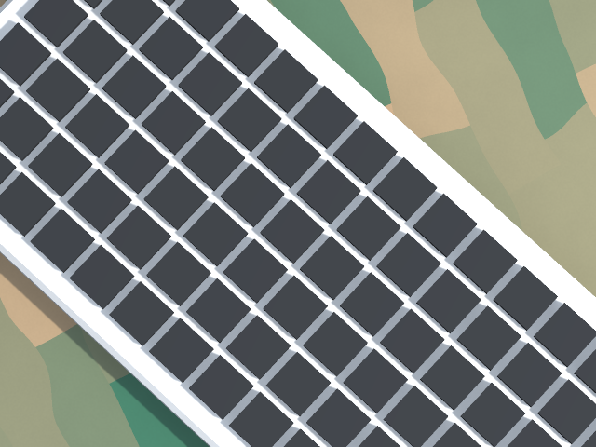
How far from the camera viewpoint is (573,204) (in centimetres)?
98.2

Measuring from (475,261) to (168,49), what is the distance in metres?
0.132

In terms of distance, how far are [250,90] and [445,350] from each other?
4.50 inches

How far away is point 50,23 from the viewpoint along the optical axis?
0.973 meters

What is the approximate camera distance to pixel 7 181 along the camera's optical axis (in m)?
0.968

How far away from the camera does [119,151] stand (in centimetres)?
96.6

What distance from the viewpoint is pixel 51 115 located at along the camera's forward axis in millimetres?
970

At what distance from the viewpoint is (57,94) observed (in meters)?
0.969

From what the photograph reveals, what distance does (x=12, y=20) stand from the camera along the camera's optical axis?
976 mm

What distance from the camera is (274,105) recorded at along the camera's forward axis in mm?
972

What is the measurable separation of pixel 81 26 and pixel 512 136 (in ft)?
0.522

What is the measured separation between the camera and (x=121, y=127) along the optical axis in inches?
38.10

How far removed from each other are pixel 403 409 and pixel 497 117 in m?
0.113

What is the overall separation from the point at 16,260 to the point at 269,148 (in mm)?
97

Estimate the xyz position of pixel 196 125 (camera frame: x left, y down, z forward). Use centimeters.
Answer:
(3.6, -3.5, 96.8)

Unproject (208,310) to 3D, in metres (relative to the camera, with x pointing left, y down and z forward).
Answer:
(0.031, 0.030, 0.958)

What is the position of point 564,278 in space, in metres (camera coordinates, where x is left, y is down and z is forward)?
(-0.094, 0.019, 0.964)

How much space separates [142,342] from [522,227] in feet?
0.467
